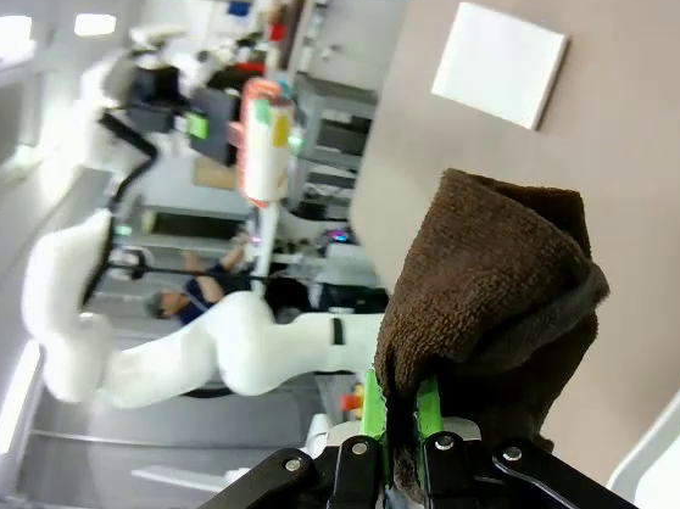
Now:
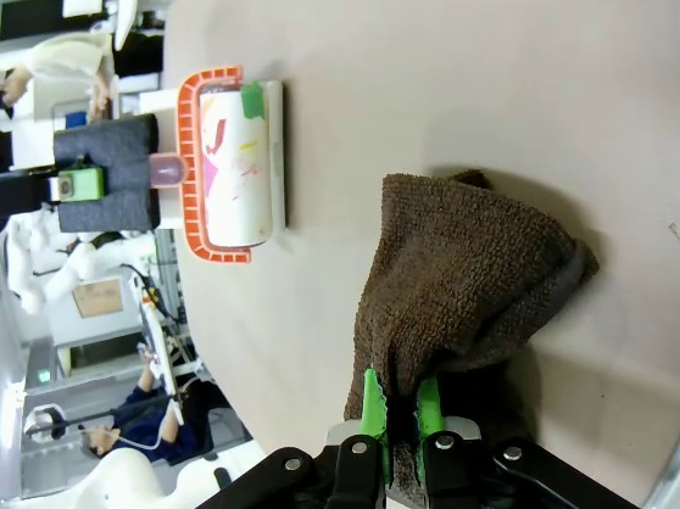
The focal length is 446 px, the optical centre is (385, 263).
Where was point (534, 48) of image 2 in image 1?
out of view
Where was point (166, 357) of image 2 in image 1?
[270, 242]
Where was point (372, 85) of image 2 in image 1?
[641, 66]
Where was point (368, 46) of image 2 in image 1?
[645, 44]
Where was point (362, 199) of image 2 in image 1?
[613, 126]
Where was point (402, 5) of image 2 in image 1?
[673, 32]
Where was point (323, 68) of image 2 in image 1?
[606, 44]
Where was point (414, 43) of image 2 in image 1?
[675, 54]
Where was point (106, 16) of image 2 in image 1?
out of view
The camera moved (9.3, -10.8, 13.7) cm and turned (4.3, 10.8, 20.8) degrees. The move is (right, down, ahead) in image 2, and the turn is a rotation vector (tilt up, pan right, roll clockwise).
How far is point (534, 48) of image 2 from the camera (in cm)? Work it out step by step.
In image 1: out of view, so can't triangulate
Depth ≈ 13.7 cm
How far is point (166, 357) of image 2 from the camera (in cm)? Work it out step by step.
In image 1: (270, 242)
Lens distortion: too large to triangulate
Depth ≈ 194.6 cm
